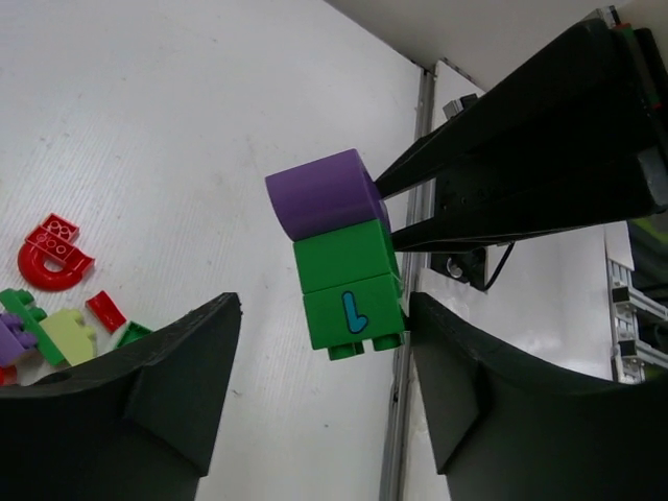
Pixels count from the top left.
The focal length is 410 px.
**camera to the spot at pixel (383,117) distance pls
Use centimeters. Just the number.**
60.1

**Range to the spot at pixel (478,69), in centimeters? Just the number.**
73.1

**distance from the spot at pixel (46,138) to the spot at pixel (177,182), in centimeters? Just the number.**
11.3

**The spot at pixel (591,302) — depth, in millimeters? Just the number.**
770

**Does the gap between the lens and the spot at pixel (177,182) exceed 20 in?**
no

